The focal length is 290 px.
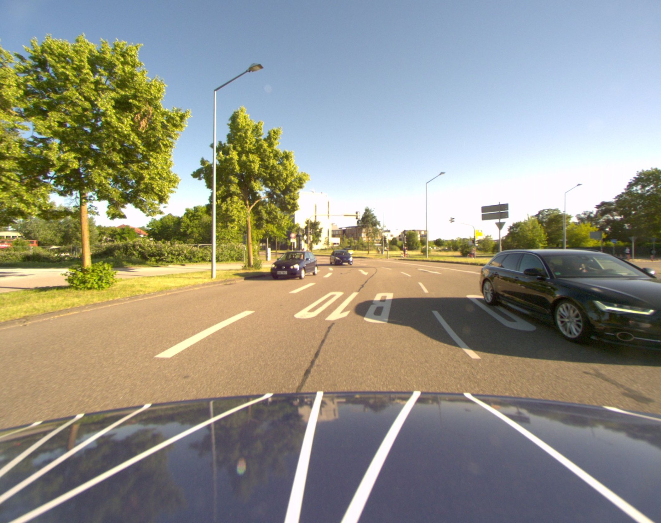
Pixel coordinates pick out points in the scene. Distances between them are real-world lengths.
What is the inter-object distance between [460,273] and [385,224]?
159ft

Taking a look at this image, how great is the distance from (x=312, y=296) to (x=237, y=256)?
931 inches

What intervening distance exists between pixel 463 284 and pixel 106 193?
14.0 meters

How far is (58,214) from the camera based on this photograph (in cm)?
998

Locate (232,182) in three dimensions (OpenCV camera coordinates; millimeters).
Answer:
(-5694, -4591, 16198)

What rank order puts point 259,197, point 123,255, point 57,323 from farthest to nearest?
point 123,255, point 259,197, point 57,323

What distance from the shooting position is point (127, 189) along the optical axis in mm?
10240

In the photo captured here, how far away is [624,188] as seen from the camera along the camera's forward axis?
6844cm

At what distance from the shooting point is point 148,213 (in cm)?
1222

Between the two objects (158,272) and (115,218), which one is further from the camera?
(158,272)

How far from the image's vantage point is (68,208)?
10601 mm

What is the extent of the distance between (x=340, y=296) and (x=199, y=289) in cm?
595

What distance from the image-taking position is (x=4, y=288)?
1061 centimetres

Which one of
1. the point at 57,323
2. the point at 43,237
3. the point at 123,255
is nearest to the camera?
the point at 57,323

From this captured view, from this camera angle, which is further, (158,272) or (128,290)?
(158,272)

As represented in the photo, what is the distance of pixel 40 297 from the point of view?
8943 mm

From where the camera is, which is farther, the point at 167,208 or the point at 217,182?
the point at 217,182

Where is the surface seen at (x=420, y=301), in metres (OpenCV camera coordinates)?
(2.76, 1.20, 8.99)

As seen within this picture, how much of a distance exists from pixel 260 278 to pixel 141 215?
6.45 m

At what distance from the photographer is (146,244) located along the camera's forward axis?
1022 inches

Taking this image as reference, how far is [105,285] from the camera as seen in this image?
9741 millimetres

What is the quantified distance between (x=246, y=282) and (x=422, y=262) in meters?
21.4

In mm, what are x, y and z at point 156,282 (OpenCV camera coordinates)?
(-8030, 974, 13014)
